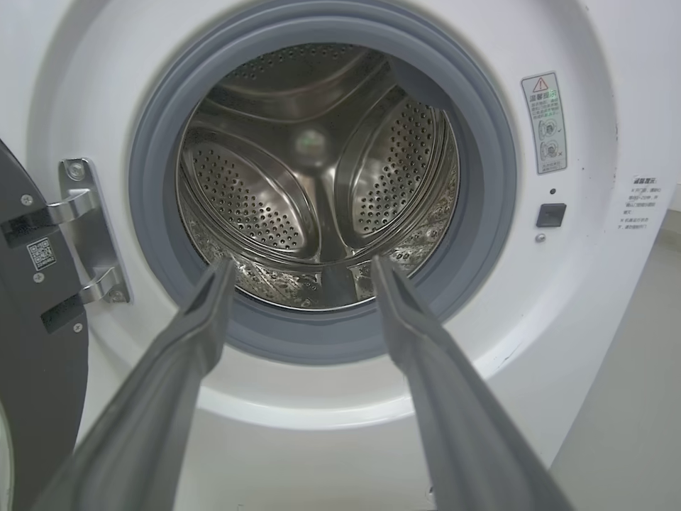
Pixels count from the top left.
The estimated depth of the porthole seen at (314, 178) from the camera is 680 millimetres.
The 3D distance between point (613, 214) and the porthole seen at (314, 178) comes to 479 millimetres.
The distance from point (596, 162) to point (250, 353) is 371 millimetres.
Going straight from point (577, 52) to point (562, 348) covers 282 millimetres.
From the lens, point (577, 52) is about 261 millimetres away.
Point (606, 335) lies at roughly 381 millimetres from the camera.
